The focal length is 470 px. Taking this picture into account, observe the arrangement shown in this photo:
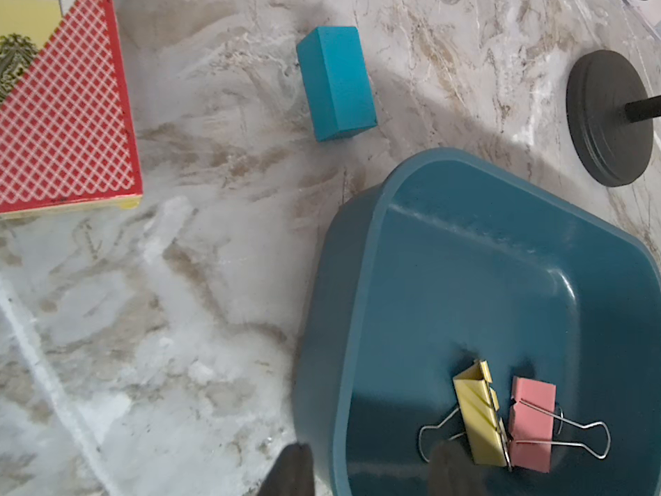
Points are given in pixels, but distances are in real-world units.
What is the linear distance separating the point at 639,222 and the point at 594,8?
0.622ft

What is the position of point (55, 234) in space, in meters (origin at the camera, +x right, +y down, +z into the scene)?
(-0.106, -0.006, 0.194)

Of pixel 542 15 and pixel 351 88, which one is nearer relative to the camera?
pixel 351 88

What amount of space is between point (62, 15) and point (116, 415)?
0.480 feet

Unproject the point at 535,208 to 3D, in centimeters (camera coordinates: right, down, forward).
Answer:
(11.9, -2.1, 25.9)

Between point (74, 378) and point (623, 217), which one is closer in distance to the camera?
point (74, 378)

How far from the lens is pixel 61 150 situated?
0.18 metres

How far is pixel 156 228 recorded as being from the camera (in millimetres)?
211

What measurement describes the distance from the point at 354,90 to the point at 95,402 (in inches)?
6.69

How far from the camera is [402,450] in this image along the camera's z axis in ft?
0.87

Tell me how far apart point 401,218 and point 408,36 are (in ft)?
0.36

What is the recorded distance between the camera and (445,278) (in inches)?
11.21

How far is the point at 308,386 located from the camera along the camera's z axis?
0.22 m

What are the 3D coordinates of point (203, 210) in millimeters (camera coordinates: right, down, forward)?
(-57, -17, 221)

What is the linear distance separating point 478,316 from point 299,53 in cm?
18.5

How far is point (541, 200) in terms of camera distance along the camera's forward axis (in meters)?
0.25

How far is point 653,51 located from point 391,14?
0.34m

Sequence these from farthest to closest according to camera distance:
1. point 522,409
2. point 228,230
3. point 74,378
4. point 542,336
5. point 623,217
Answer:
point 623,217 > point 542,336 > point 522,409 > point 228,230 > point 74,378

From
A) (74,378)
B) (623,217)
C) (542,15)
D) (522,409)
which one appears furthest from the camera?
(623,217)

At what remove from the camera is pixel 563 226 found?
276mm

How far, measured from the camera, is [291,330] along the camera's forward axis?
24.0 centimetres

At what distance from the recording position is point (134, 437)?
0.21 meters
